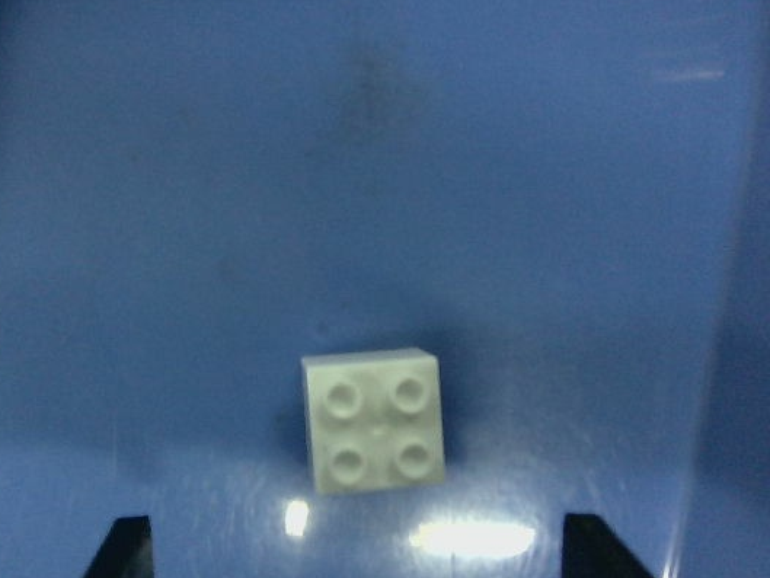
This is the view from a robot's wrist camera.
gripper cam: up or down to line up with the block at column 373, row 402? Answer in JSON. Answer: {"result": "up"}
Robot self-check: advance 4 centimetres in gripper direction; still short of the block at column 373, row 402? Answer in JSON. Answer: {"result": false}
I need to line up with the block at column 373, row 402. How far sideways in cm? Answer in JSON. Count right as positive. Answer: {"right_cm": 0.6}
